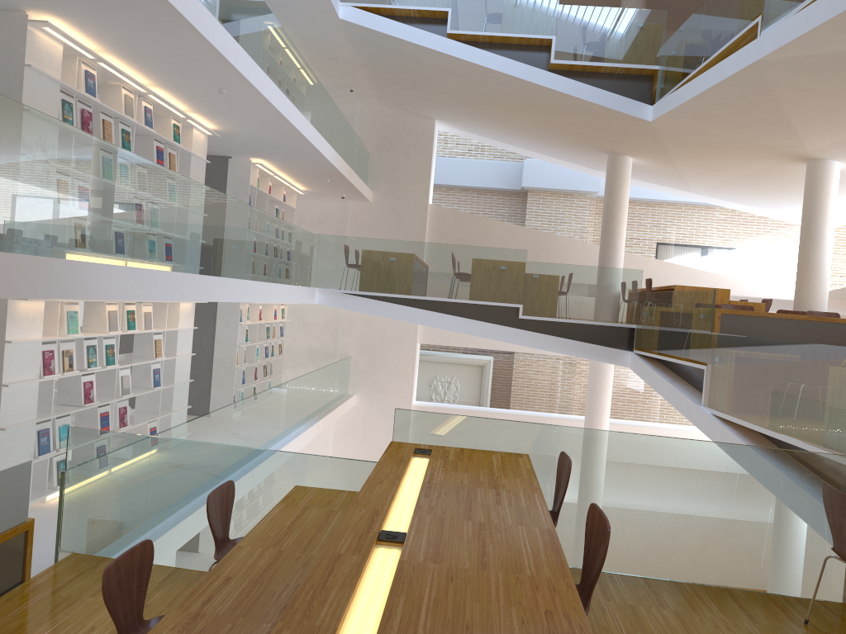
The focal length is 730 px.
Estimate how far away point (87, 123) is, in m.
6.31
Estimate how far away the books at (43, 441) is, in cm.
607.8
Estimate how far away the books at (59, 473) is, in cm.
640.2
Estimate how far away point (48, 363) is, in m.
6.04
